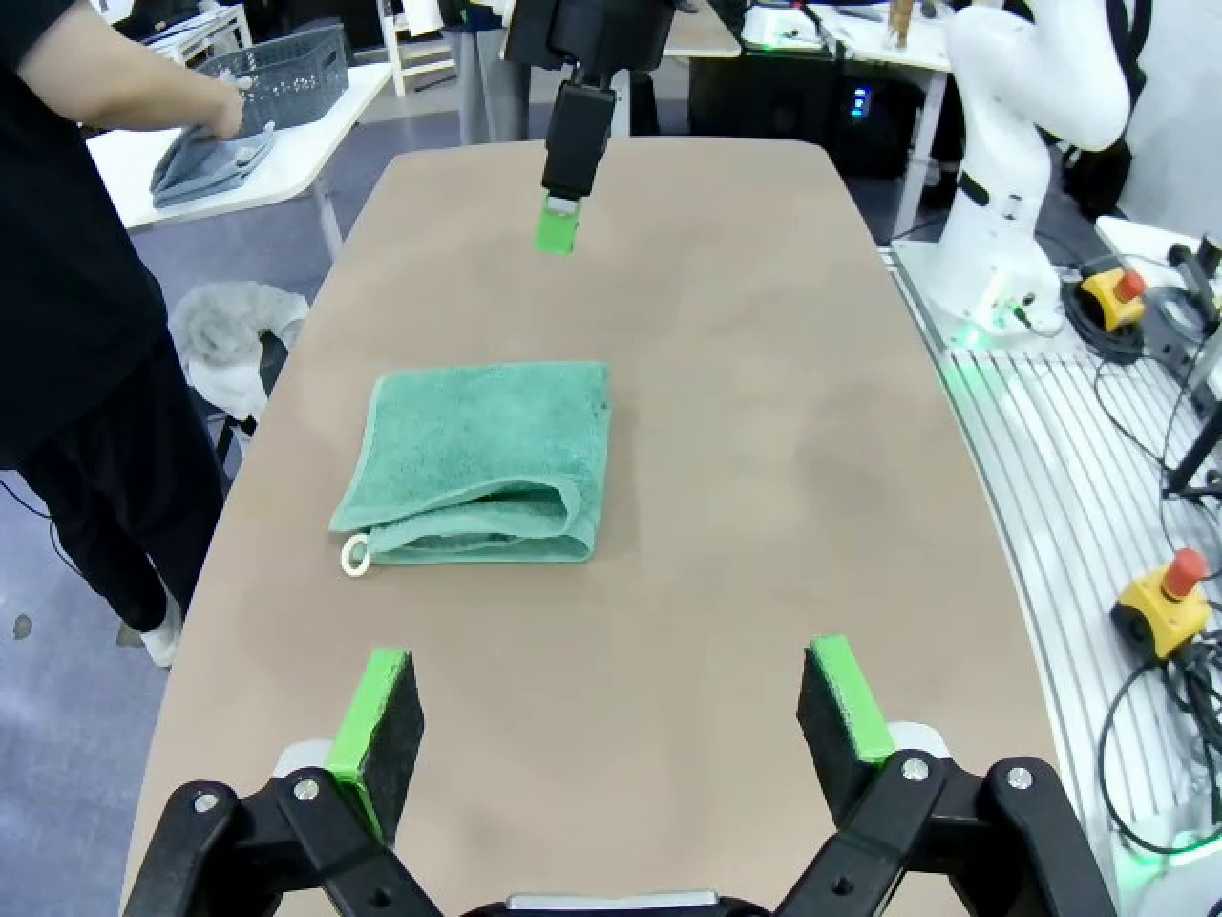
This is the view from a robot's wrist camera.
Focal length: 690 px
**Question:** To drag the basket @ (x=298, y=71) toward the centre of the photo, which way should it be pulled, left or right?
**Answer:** Right.

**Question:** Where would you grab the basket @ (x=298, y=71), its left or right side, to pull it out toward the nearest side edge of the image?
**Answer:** Left.

